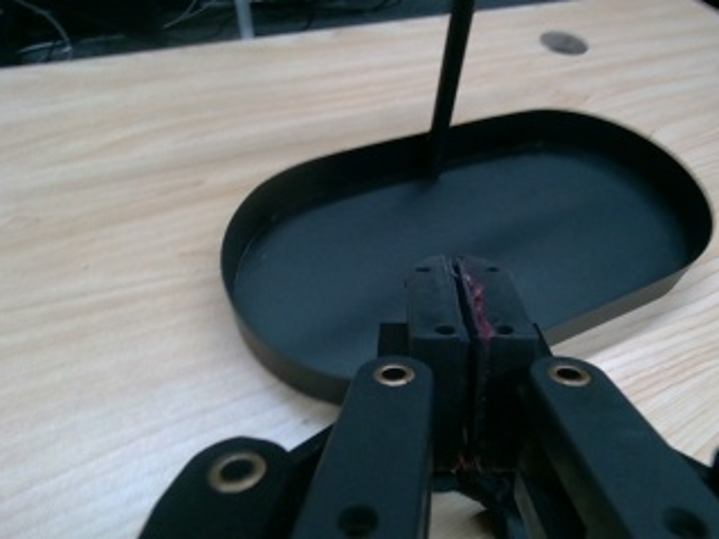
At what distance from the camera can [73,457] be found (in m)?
0.213

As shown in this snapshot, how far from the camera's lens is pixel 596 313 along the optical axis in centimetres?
23.7

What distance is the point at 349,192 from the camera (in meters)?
0.313

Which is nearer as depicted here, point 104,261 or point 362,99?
point 104,261

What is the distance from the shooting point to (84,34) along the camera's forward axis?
1622mm

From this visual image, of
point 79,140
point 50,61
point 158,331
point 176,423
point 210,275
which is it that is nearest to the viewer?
point 176,423

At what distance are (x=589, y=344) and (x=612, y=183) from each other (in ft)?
0.471

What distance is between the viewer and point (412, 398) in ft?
0.215

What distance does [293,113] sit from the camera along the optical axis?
37.3 cm

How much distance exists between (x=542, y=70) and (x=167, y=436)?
418 mm

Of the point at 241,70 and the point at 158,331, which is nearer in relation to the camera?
the point at 158,331

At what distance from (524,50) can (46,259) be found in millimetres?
427

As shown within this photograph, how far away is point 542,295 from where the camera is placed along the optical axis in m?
0.269

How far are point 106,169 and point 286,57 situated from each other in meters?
0.184

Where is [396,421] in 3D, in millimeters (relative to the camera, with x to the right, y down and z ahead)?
(5, 19, 61)

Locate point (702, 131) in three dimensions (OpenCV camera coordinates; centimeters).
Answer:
(28.8, -11.7, 38.3)

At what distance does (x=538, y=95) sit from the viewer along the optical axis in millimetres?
406

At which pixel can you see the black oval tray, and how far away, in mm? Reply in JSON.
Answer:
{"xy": [266, 225], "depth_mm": 292}
